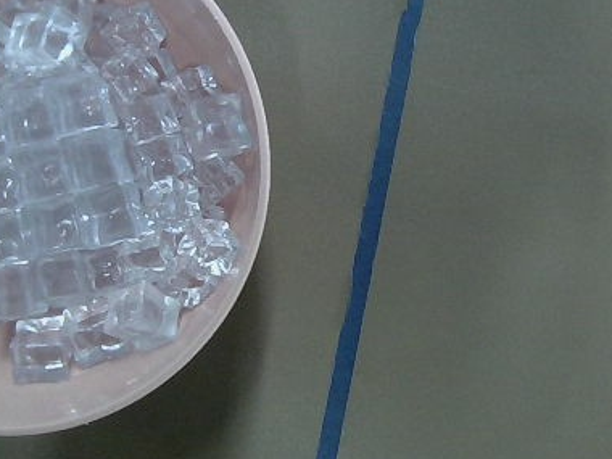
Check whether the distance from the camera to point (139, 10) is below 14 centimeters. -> No
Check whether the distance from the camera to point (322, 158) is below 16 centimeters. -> No
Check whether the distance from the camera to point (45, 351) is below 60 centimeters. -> Yes
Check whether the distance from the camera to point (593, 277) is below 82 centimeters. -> Yes
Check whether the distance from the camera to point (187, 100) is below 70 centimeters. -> Yes
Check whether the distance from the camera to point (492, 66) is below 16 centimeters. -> No
